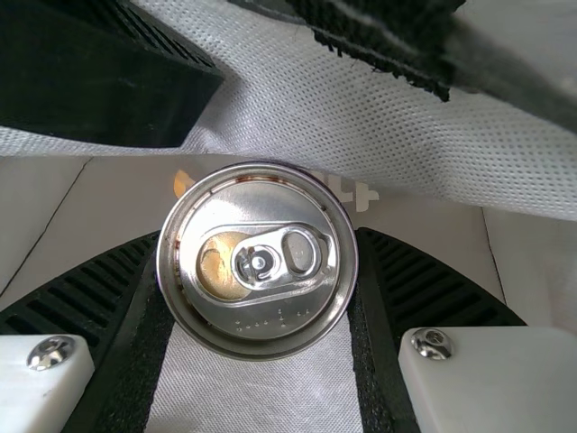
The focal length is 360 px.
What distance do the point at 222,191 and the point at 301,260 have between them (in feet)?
0.10

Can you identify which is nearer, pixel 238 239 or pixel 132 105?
pixel 132 105

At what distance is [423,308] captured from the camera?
8.0cm

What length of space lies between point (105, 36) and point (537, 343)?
9.3 centimetres

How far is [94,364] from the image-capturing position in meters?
0.07

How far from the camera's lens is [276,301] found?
96 millimetres

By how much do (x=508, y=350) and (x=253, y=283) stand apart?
0.193 ft

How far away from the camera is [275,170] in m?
0.10

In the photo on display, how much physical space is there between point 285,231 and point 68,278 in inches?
2.18

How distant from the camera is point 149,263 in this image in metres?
0.10

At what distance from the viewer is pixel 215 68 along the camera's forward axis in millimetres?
86

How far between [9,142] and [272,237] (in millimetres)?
70

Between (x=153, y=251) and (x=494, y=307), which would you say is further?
(x=153, y=251)

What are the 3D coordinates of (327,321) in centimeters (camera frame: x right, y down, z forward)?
(1.0, 2.9, 9.6)

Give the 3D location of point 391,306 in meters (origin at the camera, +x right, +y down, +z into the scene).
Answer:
(0.024, 0.021, 0.082)

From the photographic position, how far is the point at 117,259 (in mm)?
98

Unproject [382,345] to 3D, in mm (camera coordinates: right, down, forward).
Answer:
(19, 26, 72)

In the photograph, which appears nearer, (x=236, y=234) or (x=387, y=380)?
(x=387, y=380)

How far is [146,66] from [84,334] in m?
0.06

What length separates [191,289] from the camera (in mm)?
97

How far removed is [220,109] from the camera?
0.319 feet
